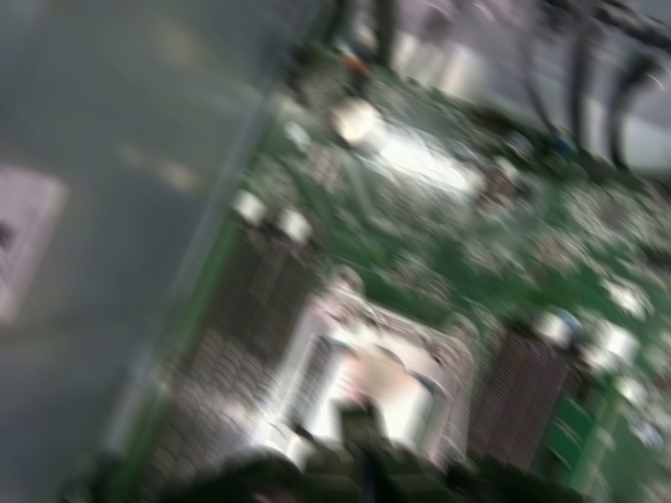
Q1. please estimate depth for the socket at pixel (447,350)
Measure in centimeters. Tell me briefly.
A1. Approximately 17.9 centimeters.

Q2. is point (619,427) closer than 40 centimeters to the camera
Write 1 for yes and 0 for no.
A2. 1

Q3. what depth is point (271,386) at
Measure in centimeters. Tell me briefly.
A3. 18.3 centimeters, roughly.

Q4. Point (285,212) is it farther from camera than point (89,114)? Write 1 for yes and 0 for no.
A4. 1

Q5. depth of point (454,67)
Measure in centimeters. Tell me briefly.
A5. Its depth is about 20.6 centimeters.

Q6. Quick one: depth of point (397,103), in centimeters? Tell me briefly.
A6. I'd say 19.1 centimeters.

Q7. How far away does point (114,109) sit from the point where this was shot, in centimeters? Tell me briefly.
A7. I'd estimate 9.1 centimeters.

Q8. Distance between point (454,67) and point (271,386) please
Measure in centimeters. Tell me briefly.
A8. Best guess: 17.7 centimeters.

